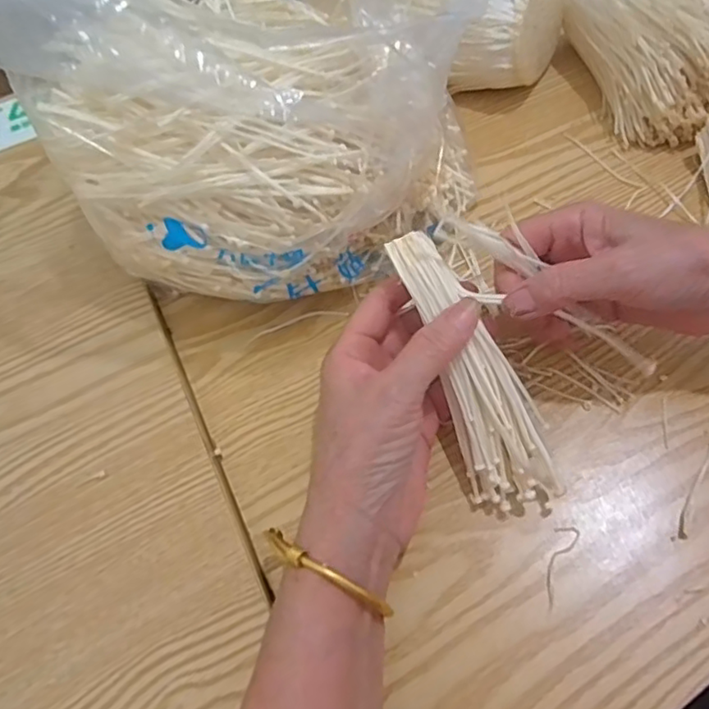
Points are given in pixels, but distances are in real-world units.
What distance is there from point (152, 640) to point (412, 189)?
266 millimetres

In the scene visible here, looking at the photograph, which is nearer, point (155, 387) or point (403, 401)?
point (403, 401)

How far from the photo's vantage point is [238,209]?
329 mm

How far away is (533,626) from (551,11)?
404 millimetres

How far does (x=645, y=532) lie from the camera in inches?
11.45

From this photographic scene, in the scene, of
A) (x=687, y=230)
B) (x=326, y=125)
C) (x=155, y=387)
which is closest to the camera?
(x=687, y=230)

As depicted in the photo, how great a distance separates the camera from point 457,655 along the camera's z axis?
0.287 metres

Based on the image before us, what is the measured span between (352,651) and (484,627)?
0.072 m

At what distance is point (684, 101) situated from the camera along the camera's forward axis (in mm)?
360

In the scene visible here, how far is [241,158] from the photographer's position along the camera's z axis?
314 mm

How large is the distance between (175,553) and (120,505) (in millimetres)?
41

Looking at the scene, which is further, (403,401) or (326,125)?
(326,125)

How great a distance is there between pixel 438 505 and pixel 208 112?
237mm

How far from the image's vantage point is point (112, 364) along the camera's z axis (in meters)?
0.374

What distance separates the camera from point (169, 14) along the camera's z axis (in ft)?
1.019

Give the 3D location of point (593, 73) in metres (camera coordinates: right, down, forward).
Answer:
(0.189, -0.222, 0.418)

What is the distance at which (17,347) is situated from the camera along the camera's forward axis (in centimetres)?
39.1

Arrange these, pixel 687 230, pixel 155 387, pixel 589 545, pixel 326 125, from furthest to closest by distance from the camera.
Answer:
pixel 155 387
pixel 326 125
pixel 589 545
pixel 687 230

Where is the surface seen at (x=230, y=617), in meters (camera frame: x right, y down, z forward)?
(-0.052, 0.114, 0.303)

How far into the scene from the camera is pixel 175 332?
1.287ft

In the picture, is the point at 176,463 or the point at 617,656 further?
the point at 176,463

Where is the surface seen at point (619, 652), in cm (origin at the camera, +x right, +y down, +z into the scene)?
(12.0, 12.9, 27.4)

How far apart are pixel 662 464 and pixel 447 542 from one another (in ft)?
0.385
